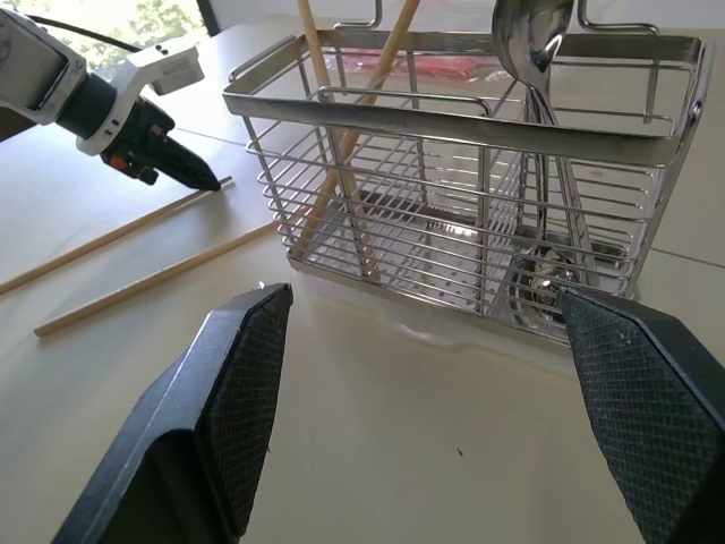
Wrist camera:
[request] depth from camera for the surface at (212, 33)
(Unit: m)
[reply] 1.118
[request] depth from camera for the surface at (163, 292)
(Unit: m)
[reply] 0.343
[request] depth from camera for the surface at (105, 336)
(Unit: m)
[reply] 0.321
